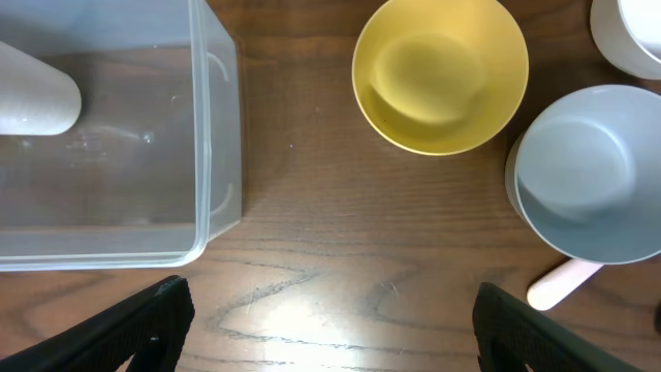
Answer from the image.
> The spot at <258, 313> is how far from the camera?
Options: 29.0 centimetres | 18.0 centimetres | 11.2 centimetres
29.0 centimetres
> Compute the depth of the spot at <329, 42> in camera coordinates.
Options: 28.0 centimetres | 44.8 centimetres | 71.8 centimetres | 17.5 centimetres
28.0 centimetres
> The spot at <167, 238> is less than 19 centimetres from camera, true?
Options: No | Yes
No
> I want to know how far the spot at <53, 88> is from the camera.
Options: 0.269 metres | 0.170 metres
0.269 metres
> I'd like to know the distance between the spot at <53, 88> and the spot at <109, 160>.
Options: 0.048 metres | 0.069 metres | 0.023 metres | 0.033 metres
0.069 metres
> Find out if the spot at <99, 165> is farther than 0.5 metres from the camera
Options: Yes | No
No
